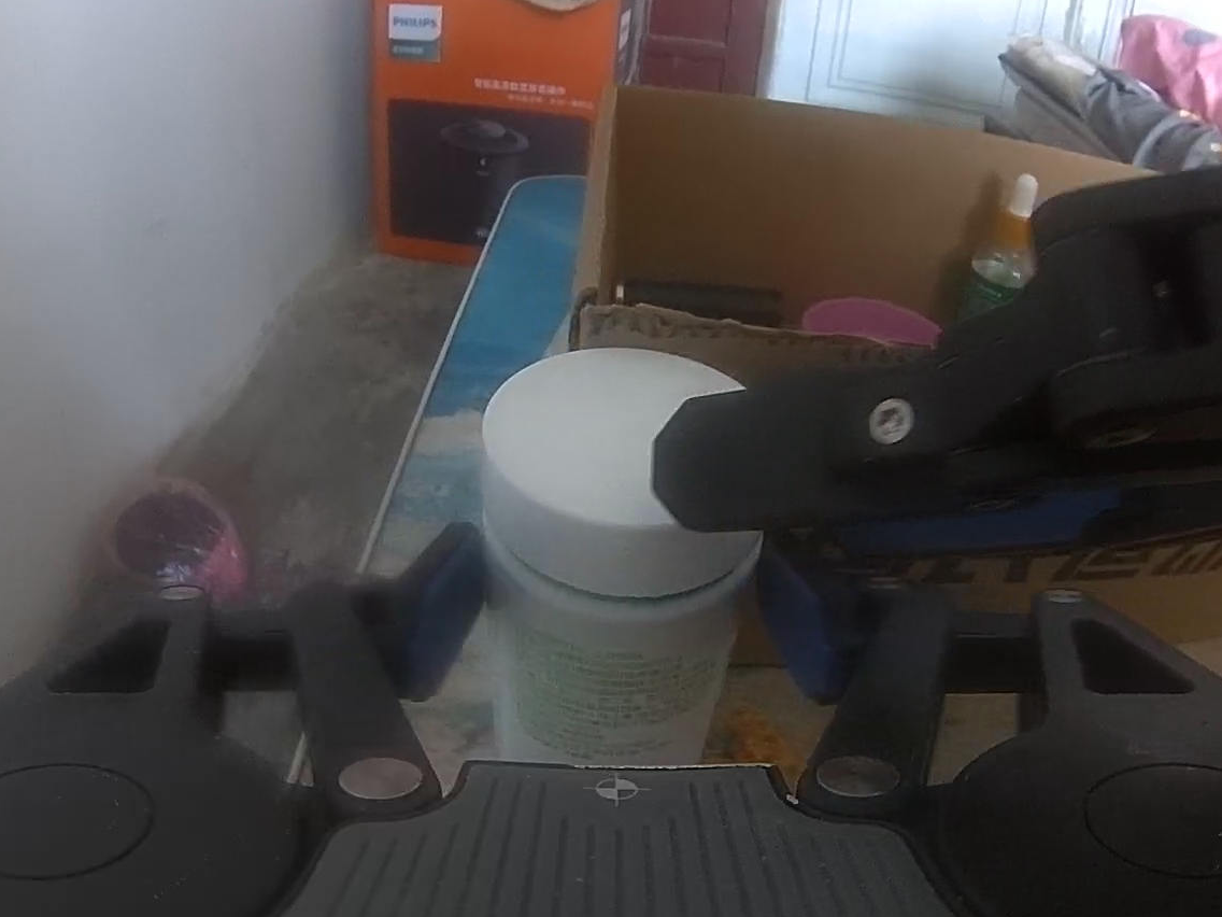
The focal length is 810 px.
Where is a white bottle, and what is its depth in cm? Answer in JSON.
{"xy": [614, 605], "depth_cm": 11.6}
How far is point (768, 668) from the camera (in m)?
0.217
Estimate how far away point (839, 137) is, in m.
0.343
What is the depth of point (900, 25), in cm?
186.6
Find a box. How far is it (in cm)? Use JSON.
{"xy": [488, 85], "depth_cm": 125.7}
